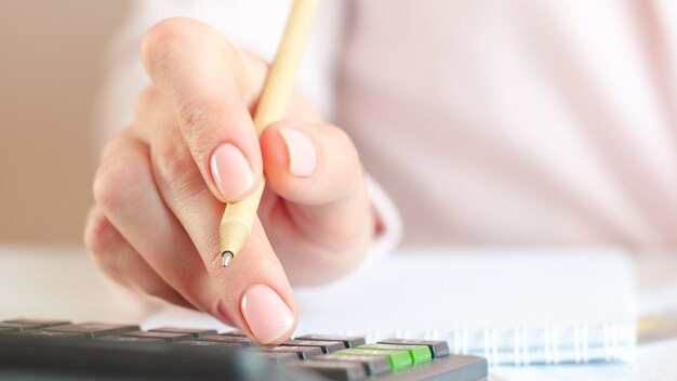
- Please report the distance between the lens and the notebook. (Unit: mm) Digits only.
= 413
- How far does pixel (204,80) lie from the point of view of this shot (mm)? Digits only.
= 357
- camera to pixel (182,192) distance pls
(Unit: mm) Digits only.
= 362
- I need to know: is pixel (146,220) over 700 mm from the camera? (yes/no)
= No.
